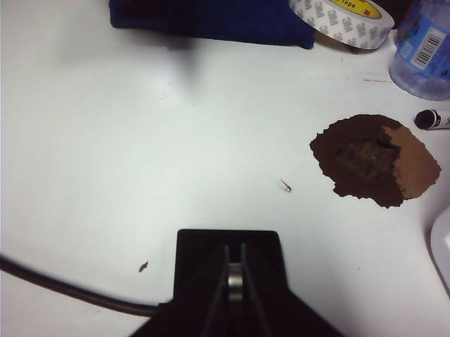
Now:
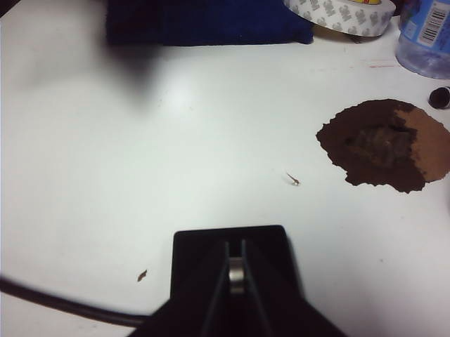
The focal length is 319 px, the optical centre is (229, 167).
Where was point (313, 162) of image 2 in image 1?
[305, 170]
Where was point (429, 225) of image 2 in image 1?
[404, 239]
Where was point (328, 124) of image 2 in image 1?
[322, 134]
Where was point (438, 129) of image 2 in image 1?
[420, 149]
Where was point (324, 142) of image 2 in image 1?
[317, 152]
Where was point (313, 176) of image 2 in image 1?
[304, 184]
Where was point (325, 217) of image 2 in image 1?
[312, 224]
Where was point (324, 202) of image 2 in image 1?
[312, 210]
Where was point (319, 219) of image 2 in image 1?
[306, 226]
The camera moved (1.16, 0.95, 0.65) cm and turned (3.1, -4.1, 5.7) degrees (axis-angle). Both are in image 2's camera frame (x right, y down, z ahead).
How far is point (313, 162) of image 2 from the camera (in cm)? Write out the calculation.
In image 1: (305, 170)
Lens distortion: small
Without the rotation = (305, 170) rotated by (-3.1, 4.1, -5.7) degrees = (330, 179)
Disparity in x = 330 - 313 = 17 px
Pixels from centre = 330 - 229 = 101 px
Depth = (focal length * move right - pixels from centre * move ahead) / disparity = (319 * 1.16 - 101 * 0.65) / 17 = (370.04 - 65.65) / 17 = 304.39 / 17 = 17.9 cm
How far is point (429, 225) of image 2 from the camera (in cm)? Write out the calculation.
In image 1: (404, 239)
Lens distortion: small
Without the rotation = (404, 239) rotated by (-3.1, 4.1, -5.7) degrees = (445, 241)
Disparity in x = 445 - 429 = 16 px
Pixels from centre = 445 - 229 = 216 px
Depth = (focal length * move right - pixels from centre * move ahead) / disparity = (319 * 1.16 - 216 * 0.65) / 16 = (370.04 - 140.4) / 16 = 229.64 / 16 = 14.4 cm
